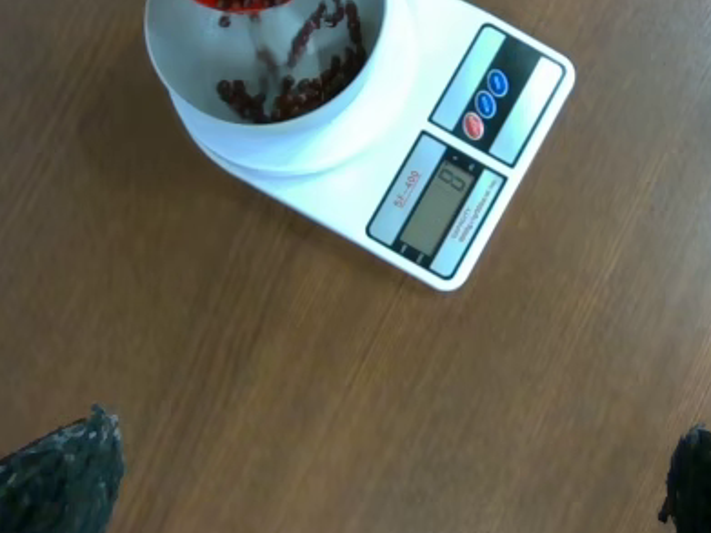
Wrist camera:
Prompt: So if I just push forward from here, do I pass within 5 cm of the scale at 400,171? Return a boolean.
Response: True

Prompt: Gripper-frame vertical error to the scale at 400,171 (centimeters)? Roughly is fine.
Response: Go 4 cm down.

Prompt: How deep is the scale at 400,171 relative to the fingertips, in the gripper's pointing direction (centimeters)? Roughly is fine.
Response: 25 cm from the fingertips.

